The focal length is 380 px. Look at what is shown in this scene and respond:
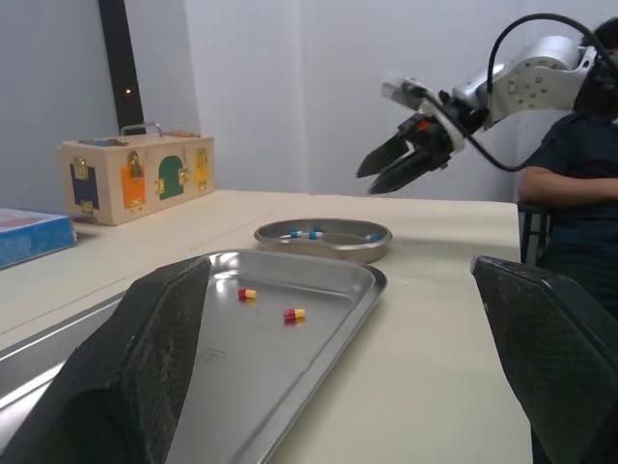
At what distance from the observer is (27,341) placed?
0.266 m

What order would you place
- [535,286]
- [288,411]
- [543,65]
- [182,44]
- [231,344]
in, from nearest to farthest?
[535,286] → [288,411] → [231,344] → [543,65] → [182,44]

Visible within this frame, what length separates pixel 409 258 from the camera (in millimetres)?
430

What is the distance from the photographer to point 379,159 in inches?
18.19

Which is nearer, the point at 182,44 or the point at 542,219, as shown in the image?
the point at 182,44

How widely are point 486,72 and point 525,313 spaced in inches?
16.07

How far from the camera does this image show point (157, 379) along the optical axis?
0.067m

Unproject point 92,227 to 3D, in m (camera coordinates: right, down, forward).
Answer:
(-0.373, -0.008, 0.646)

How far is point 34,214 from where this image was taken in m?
0.567

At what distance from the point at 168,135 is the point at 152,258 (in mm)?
418

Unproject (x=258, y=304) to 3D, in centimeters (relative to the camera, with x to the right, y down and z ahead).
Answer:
(-4.8, 6.5, 34.9)

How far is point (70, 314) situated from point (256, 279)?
0.576 ft

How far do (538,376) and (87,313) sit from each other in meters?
0.322

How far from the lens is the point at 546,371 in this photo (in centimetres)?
7.2

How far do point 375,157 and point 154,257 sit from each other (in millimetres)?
305

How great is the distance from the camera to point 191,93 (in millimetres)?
943

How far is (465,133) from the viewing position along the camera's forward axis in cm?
40.6

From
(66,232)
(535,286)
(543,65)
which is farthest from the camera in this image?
(66,232)

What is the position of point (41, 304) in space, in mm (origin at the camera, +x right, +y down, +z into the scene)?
(-267, 72, 373)

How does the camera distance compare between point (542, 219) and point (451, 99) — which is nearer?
point (451, 99)

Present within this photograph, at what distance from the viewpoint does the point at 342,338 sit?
0.256 metres

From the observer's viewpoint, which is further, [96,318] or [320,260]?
[320,260]

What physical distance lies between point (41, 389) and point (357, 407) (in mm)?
209
